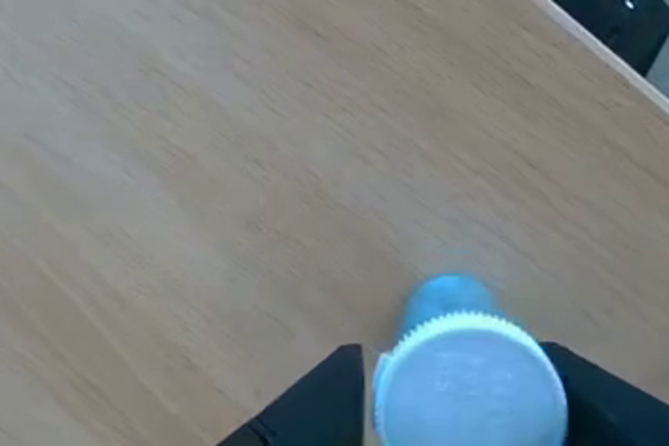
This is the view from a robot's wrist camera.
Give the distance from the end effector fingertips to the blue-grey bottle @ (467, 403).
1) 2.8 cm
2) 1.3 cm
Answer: 1
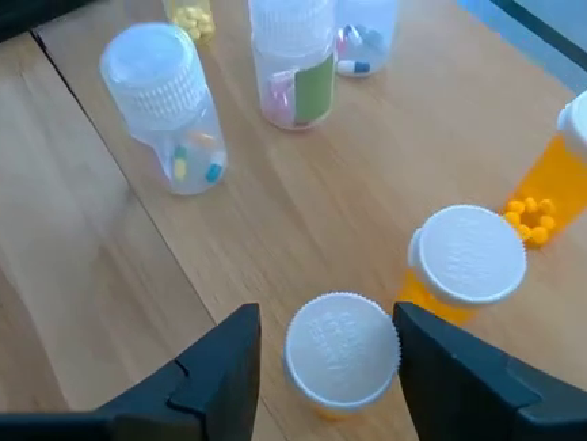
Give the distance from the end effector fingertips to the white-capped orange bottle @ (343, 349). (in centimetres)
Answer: 1.5 cm
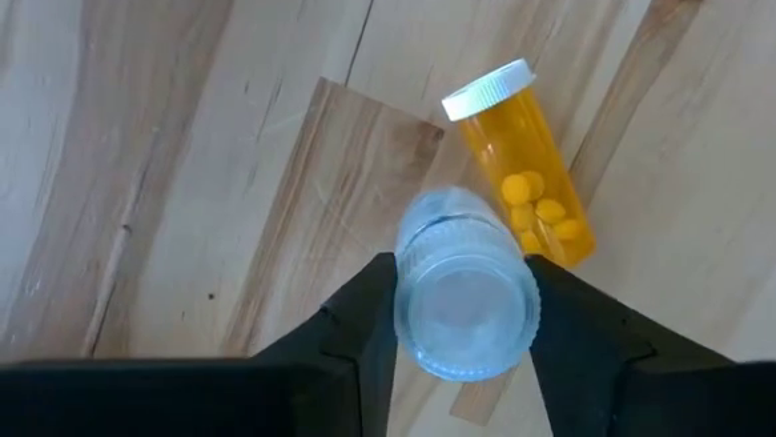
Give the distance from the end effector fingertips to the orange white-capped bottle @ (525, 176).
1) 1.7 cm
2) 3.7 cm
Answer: 2
